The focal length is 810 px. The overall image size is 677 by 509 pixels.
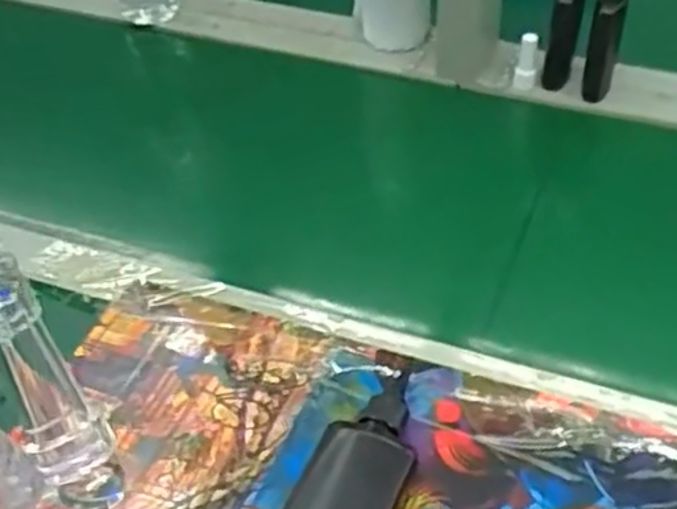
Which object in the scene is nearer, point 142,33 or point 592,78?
point 592,78

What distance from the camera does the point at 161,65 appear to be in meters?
0.877

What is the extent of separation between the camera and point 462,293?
0.909 meters

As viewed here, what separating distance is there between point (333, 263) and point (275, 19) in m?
0.289

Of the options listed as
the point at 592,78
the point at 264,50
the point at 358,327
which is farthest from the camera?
the point at 264,50

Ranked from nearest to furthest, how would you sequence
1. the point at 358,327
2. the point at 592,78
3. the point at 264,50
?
the point at 358,327 < the point at 592,78 < the point at 264,50

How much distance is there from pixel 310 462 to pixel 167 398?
0.340ft

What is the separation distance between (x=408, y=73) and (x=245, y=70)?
0.567 feet

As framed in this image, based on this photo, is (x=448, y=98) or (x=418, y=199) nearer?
(x=448, y=98)

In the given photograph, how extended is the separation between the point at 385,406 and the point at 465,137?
0.404 m

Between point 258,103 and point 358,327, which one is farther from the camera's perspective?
point 258,103

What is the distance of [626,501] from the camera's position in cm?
43.8

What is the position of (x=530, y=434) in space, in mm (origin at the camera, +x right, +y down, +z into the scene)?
(114, 107, 473)

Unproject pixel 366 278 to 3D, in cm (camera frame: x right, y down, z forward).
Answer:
(3.4, 2.9, 96.6)

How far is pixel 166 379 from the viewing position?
517mm

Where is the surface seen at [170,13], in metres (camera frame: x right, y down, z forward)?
(-0.173, -0.248, 0.856)

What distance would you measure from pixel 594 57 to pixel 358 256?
368 mm

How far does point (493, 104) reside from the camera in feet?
2.495

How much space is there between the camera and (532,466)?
0.459 m

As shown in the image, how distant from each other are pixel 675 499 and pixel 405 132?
488 mm

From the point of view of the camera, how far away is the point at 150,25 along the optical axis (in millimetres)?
850

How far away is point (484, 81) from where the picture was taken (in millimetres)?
745

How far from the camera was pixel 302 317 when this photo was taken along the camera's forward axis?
553mm
